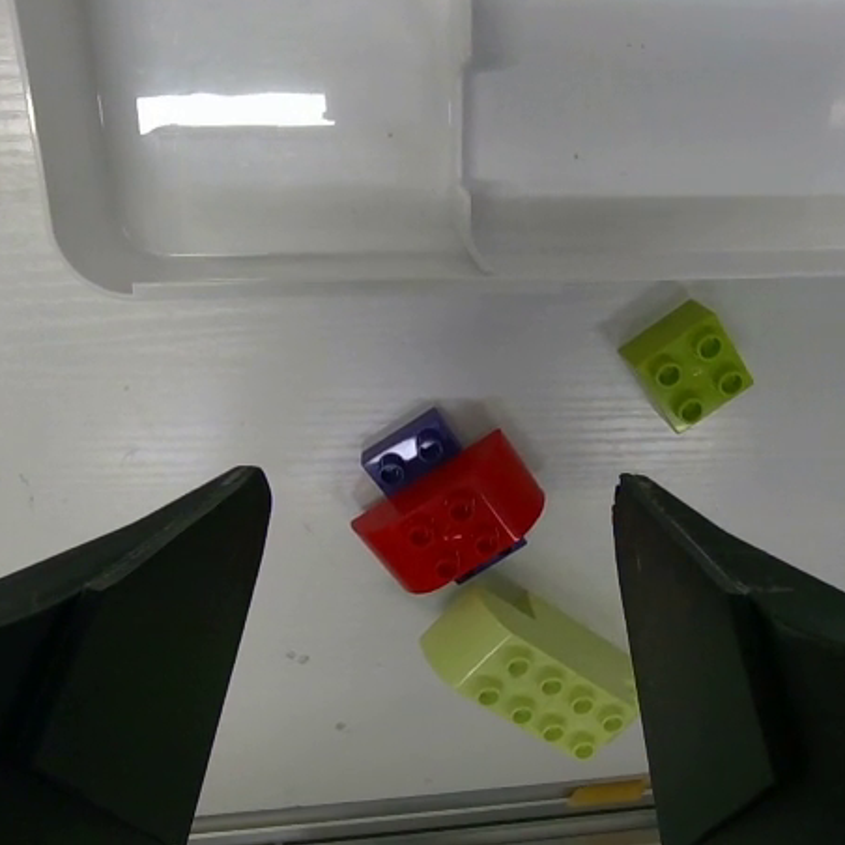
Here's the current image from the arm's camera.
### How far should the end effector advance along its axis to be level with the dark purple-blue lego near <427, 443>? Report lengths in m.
0.068 m

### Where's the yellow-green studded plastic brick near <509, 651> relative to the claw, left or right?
right

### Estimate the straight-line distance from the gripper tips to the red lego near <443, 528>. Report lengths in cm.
10.0 cm

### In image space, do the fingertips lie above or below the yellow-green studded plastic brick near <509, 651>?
above

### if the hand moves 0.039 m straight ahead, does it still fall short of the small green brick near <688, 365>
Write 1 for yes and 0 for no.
1

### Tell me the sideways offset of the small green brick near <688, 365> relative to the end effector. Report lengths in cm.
right 8.1 cm

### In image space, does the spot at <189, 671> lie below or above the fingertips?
below

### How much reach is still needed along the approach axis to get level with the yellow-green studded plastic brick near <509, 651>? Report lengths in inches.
0.6 in

